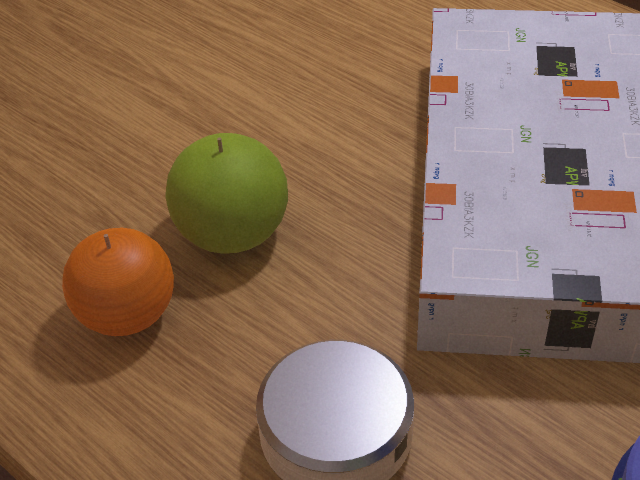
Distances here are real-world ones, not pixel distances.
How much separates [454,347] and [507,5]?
0.362m

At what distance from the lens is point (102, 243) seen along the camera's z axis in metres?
0.602

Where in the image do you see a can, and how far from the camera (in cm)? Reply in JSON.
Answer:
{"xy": [335, 413], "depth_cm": 54.6}

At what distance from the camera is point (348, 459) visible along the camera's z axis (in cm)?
52.6

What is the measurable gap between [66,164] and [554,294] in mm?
364

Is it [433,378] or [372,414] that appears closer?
[372,414]

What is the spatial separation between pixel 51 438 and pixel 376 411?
7.35 inches

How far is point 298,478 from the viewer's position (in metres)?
0.540

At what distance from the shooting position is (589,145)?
65.2cm

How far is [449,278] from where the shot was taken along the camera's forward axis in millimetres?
581

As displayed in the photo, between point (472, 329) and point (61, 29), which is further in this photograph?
point (61, 29)

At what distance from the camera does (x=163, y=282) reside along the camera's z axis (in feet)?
1.989

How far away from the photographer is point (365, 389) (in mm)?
555

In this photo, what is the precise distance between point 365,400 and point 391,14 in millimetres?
406

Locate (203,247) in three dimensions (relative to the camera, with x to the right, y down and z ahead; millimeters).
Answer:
(-73, 5, 651)

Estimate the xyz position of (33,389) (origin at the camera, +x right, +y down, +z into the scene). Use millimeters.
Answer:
(-168, 88, 606)

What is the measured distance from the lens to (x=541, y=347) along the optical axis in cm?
60.0

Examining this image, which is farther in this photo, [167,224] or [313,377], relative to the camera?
[167,224]
